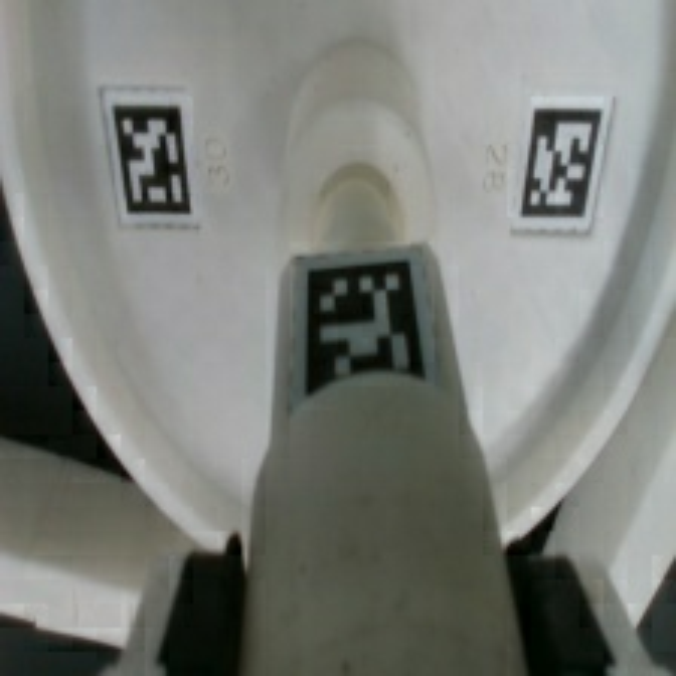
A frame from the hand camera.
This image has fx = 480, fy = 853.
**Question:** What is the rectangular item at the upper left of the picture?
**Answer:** A black-and-white fiducial marker.

**Question:** is the point located at (152, 333) closer than 9.1 inches to the camera
**Answer:** yes

**Question:** dist the spot at (393, 98) to the point located at (152, 333) (inches)?
**Answer:** 3.9

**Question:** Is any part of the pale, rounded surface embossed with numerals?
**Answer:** Yes, faint numerals are visible on the surface.

**Question:** I'd like the distance from the camera to the spot at (393, 98). Answer in inches.
**Answer:** 4.9

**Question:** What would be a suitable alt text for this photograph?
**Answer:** A close view of a pale, rounded surface and a central arm-like part, with black-and-white markers attached.

